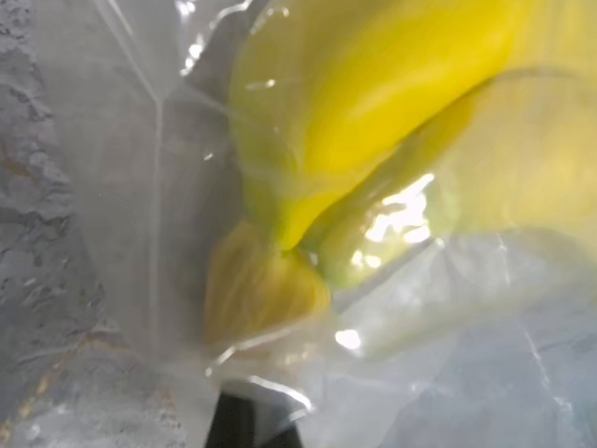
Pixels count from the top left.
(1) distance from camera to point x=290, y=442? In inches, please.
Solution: 3.3
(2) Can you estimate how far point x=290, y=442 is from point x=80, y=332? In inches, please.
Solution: 2.5
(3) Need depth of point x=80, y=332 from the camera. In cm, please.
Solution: 11.9
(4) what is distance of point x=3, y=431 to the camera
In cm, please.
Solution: 10.9
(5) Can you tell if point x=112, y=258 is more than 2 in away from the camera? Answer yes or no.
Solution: yes
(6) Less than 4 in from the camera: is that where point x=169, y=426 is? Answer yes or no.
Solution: no
